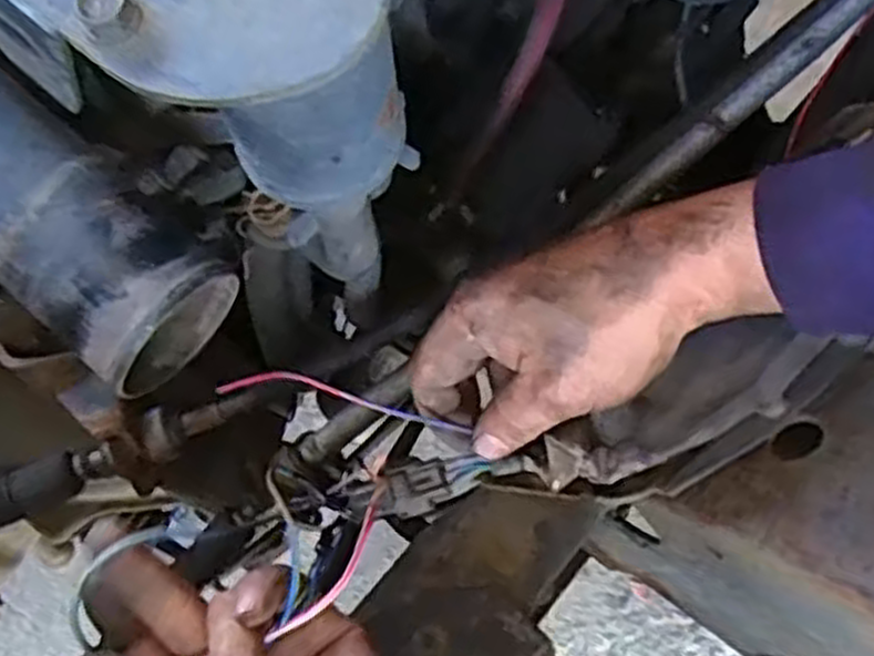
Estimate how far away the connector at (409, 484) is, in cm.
41.7
